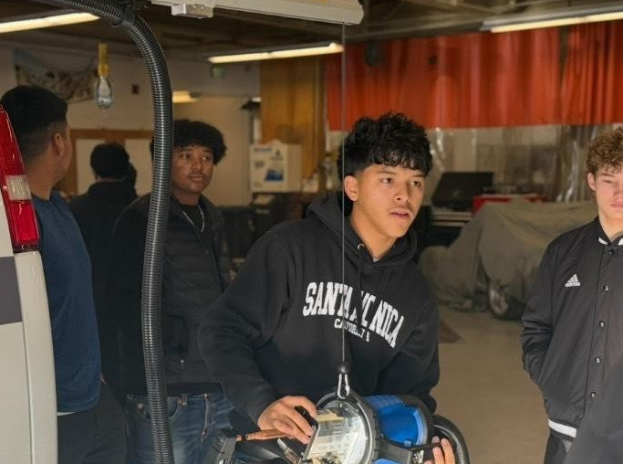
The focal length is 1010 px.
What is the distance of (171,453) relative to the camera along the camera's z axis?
2.03 metres

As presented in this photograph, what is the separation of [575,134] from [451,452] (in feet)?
43.6

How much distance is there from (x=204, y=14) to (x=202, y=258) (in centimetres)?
214

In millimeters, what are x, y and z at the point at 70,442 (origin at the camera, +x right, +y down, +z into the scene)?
(-741, 647, 3060)

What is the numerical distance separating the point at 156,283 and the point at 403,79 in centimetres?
1518

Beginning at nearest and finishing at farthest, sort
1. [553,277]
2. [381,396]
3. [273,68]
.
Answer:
[381,396] < [553,277] < [273,68]

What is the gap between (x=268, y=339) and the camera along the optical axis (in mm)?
2618

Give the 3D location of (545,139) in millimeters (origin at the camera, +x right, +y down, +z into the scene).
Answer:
(3484, -1376, 15487)

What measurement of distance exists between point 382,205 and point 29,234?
35.9 inches

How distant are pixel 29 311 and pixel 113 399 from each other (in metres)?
0.97

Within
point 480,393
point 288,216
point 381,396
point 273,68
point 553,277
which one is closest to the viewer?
point 381,396

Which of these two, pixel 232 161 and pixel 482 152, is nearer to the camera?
pixel 482 152

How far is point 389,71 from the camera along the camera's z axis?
17.0 metres

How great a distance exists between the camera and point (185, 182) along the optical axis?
3.96m

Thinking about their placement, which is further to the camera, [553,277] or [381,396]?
[553,277]

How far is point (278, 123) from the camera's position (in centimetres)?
1921

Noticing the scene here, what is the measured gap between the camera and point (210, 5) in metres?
1.76

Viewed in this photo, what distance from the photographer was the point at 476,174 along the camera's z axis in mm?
15673

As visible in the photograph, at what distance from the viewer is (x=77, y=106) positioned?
1772 centimetres

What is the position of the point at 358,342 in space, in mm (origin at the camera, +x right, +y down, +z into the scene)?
(121, 290, 2649)

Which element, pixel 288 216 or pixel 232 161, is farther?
pixel 232 161

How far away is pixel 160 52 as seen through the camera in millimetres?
1781

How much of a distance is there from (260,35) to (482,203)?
5.74m
